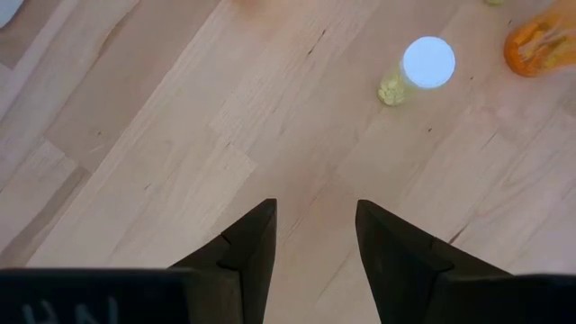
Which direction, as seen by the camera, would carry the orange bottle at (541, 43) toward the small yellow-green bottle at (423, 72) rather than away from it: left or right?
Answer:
Left.
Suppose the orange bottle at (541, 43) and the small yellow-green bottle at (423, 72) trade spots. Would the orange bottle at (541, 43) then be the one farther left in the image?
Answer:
Yes.
